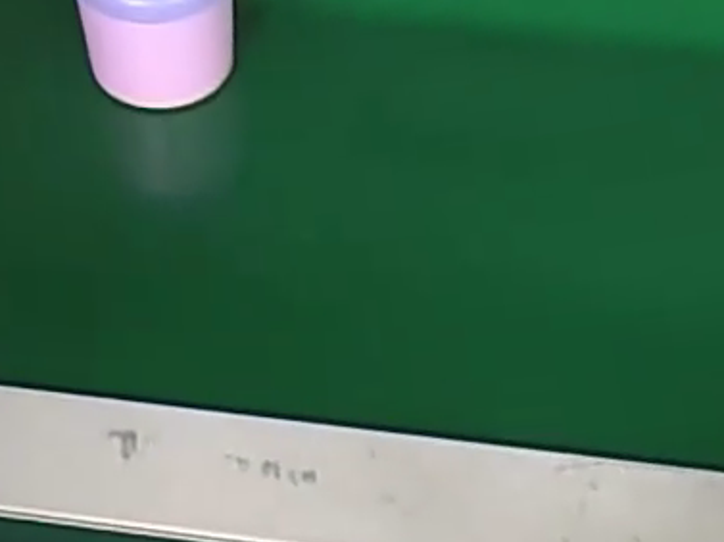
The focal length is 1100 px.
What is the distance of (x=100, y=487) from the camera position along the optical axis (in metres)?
0.32

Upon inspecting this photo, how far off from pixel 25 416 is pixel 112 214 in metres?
0.23

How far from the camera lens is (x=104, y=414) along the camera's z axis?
334 millimetres

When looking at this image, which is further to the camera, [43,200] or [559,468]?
[43,200]

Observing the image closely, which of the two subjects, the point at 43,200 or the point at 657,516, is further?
the point at 43,200

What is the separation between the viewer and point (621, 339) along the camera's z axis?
811 millimetres

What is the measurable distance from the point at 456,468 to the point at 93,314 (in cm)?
26.8

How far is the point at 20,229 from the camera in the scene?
519 mm

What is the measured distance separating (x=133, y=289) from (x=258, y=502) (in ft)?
0.83

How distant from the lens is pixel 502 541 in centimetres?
31.8

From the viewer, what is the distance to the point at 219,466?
0.33 meters

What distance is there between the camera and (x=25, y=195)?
0.52 meters

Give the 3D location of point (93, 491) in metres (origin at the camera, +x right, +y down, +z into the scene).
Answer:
(-0.079, 0.064, 0.321)

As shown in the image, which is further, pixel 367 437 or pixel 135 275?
pixel 135 275

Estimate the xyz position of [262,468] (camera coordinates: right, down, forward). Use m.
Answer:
(-0.030, 0.058, 0.329)

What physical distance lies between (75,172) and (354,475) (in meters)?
0.27

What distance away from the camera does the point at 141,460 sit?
32.7 centimetres

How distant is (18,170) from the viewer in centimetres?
52.0

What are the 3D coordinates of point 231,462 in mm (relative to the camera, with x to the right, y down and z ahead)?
(-39, 57, 329)

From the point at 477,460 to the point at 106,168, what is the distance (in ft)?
0.95

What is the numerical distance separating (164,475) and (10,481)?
4.5 cm
